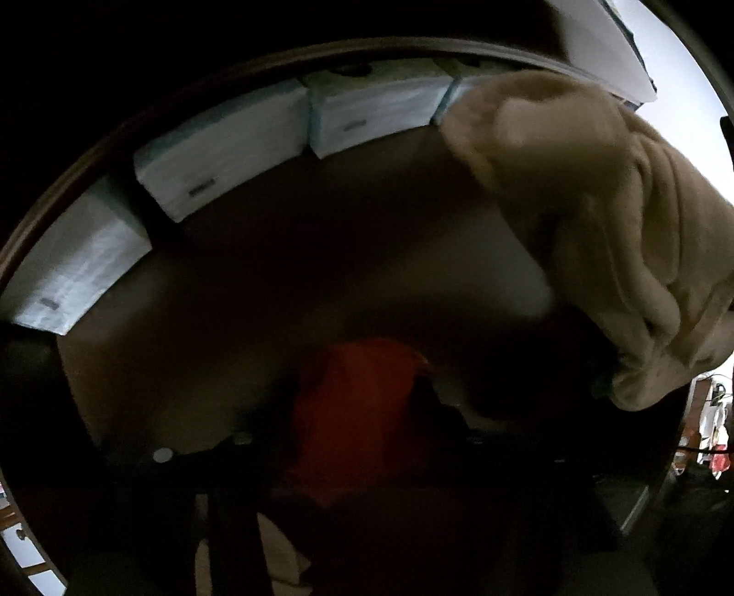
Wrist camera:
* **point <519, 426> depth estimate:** 14.6 cm
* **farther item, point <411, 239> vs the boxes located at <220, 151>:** point <411, 239>
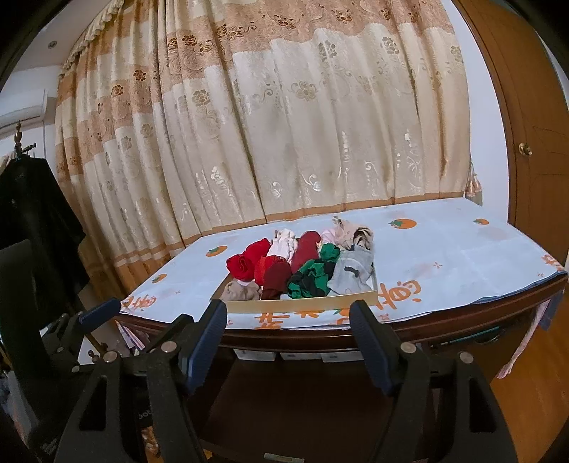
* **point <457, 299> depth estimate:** 25.7 cm
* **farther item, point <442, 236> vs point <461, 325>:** point <442, 236>
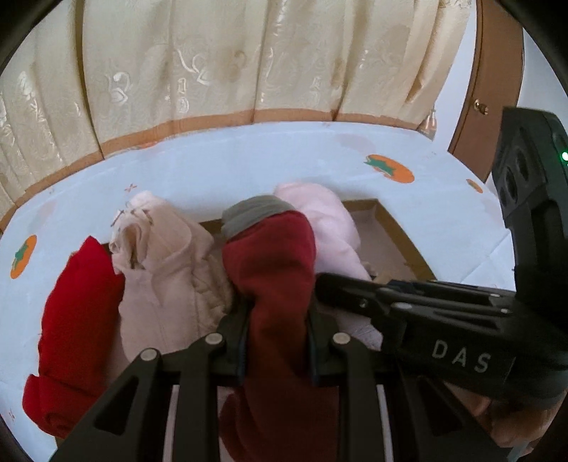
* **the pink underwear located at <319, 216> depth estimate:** 14.2 cm
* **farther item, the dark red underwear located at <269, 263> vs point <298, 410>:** the dark red underwear located at <269, 263>
